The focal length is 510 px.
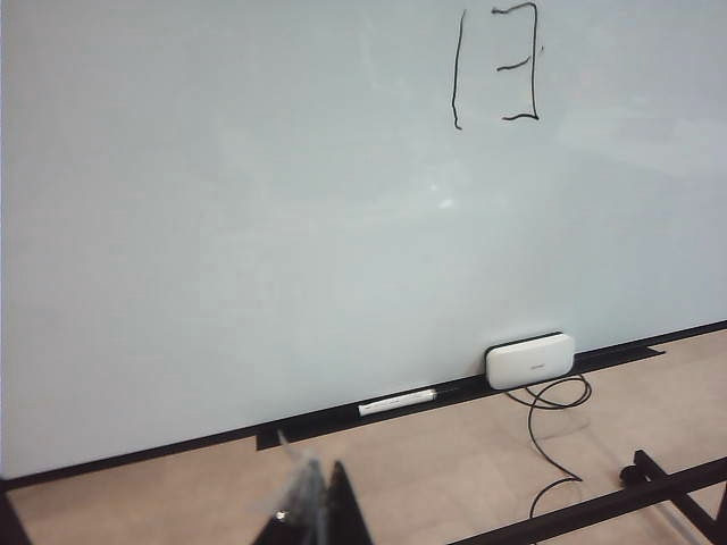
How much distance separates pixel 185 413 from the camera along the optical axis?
2.102 feet

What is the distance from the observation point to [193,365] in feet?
2.025

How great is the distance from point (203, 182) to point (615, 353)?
624 mm

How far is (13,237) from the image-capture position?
51.3cm

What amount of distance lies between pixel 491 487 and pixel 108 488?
109.8cm

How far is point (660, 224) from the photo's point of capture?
2.324 feet

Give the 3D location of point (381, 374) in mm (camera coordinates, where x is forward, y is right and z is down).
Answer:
(690, 10, 135)

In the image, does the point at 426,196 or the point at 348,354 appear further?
the point at 348,354

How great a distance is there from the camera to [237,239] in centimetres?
57.1

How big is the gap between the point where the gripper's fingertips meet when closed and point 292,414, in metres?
0.613

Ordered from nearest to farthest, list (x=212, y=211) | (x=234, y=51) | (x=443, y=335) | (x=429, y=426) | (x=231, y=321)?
1. (x=234, y=51)
2. (x=212, y=211)
3. (x=231, y=321)
4. (x=443, y=335)
5. (x=429, y=426)

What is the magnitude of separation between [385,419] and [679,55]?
580 millimetres

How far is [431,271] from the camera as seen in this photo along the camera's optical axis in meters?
0.648

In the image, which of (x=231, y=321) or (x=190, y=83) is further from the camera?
(x=231, y=321)

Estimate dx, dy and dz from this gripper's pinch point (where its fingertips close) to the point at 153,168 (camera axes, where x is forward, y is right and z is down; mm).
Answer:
(426, -211, -144)

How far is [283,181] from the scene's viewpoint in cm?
55.7

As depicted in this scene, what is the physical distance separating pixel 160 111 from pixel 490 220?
1.270 ft

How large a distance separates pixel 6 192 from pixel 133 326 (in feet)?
0.595

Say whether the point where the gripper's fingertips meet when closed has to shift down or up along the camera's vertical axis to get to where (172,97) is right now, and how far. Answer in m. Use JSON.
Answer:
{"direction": "up", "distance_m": 0.208}

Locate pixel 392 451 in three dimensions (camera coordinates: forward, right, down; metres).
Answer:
(1.552, 0.058, 0.534)

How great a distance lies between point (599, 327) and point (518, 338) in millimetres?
130

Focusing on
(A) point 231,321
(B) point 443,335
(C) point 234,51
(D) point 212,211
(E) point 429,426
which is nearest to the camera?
(C) point 234,51

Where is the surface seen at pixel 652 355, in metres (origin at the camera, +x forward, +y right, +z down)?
(0.784, 0.422, 0.124)

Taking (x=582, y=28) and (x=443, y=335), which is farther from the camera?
(x=443, y=335)

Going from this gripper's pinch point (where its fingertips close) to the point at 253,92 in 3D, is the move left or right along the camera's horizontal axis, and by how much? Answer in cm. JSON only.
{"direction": "left", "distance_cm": 11.0}

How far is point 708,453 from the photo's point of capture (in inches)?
56.81

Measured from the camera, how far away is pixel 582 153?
631 millimetres
